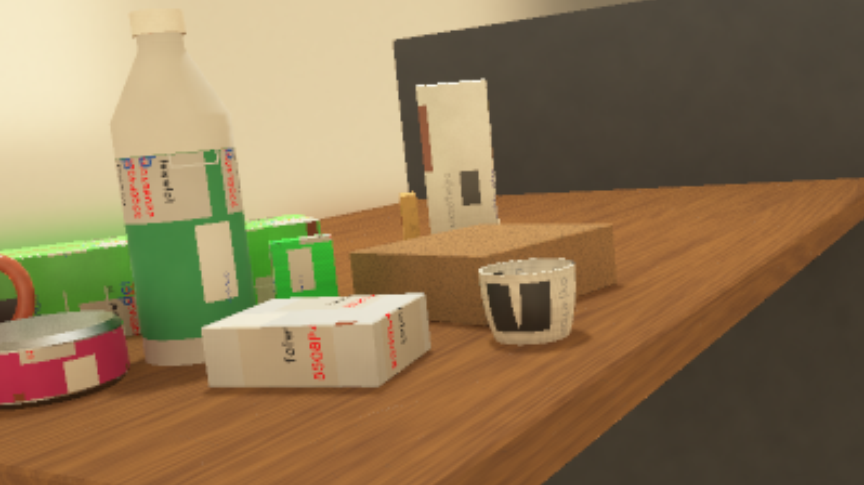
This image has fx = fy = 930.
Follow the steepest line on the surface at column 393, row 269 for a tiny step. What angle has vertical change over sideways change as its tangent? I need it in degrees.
90 deg
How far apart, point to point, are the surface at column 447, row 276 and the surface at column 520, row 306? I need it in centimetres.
8.9 cm
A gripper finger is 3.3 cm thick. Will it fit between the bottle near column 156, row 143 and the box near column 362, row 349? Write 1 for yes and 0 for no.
0
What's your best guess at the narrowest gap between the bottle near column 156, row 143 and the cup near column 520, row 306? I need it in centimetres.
14.2 cm
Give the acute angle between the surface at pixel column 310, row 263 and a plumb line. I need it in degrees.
0 deg
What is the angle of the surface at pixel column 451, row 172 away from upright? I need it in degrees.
0 deg
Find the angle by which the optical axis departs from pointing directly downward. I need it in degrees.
83 deg
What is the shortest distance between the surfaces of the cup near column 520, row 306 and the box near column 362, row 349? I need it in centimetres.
3.1 cm
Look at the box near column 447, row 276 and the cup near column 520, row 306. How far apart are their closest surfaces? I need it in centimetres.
1.4 cm
